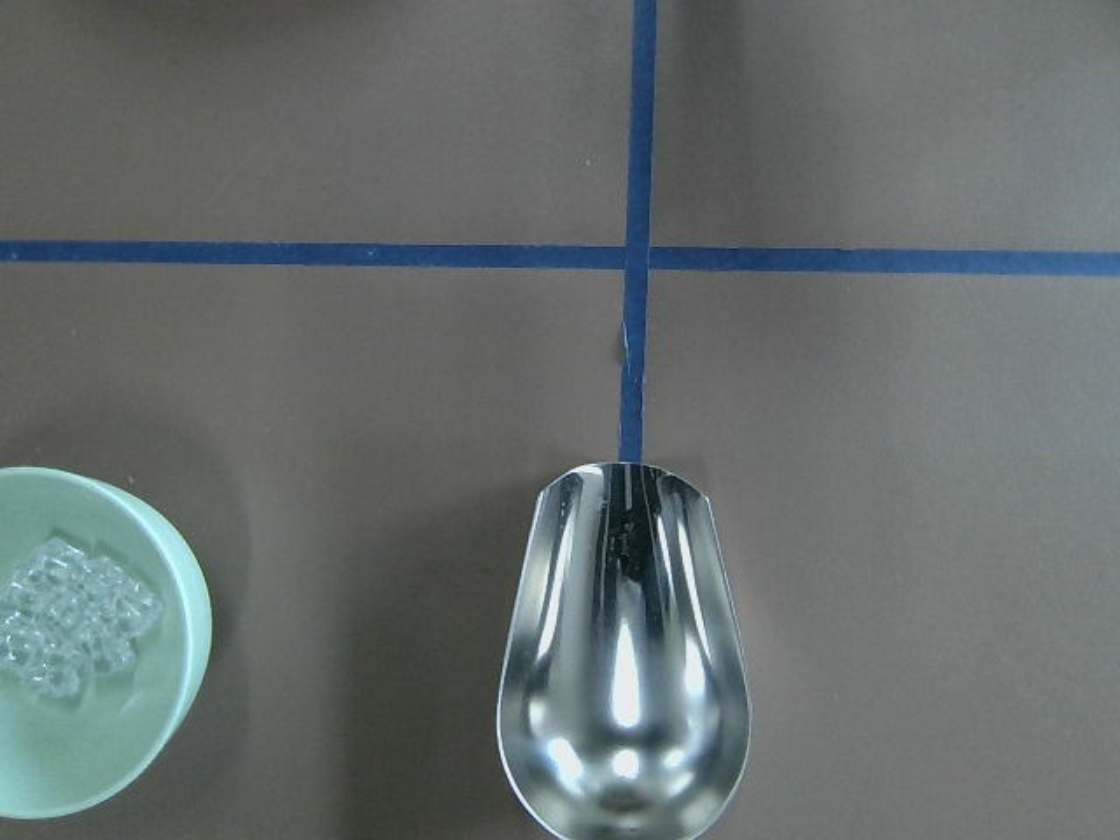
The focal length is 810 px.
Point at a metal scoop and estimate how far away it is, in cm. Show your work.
Location: (623, 704)
Endpoints: (506, 651), (741, 651)
Size in pixels = 741 − 506 = 235 px
Physical size ≈ 9.6 cm
Depth = focal length × physical size ÷ size in pixels = 810 × 9.6 ÷ 235 = 33.1 cm
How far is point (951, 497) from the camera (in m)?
0.342
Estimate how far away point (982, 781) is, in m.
0.339
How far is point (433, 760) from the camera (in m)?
0.356
